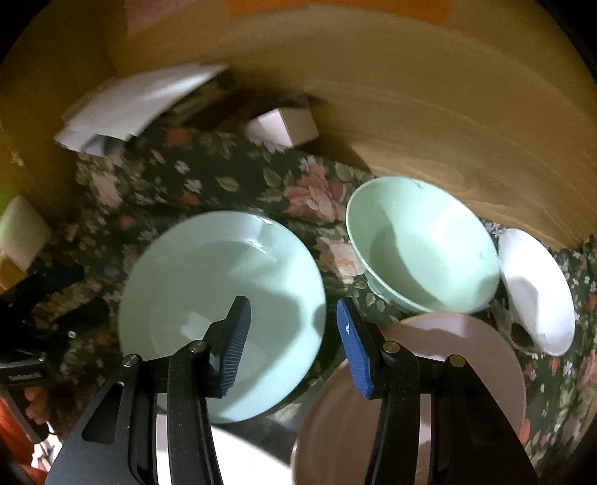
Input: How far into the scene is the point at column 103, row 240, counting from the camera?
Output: 9.0 inches
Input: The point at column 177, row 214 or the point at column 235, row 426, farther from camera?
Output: the point at column 177, row 214
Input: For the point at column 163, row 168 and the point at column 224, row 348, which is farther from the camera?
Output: the point at column 163, row 168
